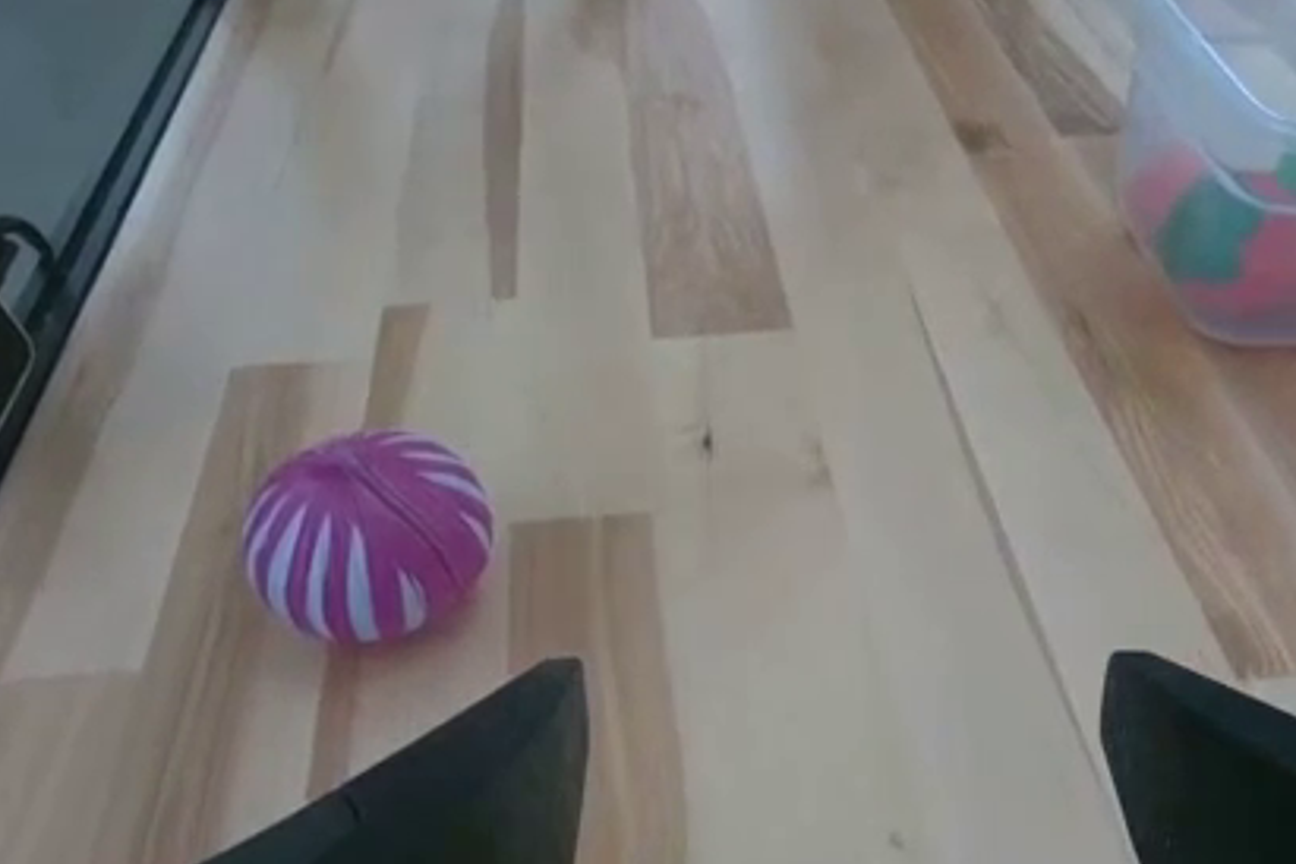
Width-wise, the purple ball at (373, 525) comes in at 5.4 centimeters.
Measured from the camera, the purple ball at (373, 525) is 22.6 centimeters away.
